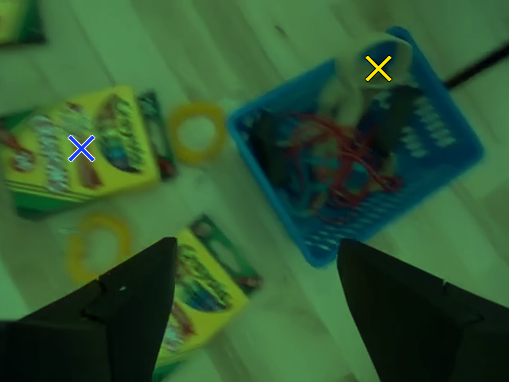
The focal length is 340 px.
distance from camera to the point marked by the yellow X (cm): 27.3
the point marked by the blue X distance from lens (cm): 22.4
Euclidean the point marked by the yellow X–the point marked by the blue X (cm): 22.7
